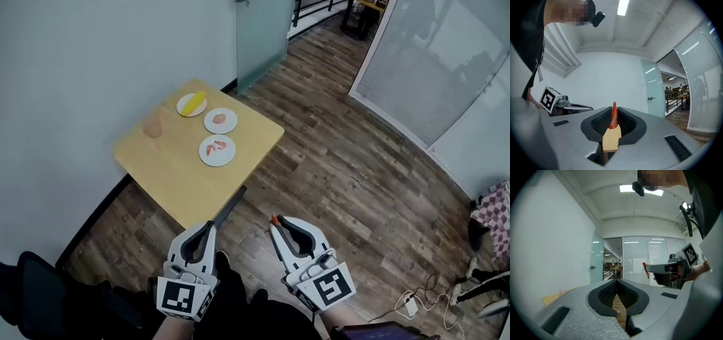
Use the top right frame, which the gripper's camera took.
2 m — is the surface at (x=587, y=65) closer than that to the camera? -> yes
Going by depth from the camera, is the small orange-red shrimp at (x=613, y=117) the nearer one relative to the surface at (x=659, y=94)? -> yes
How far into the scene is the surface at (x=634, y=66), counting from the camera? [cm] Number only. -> 147.7
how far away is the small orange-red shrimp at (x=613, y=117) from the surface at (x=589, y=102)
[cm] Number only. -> 121.3
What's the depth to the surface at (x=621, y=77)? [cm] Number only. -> 132.9
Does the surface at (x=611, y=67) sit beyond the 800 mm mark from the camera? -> yes
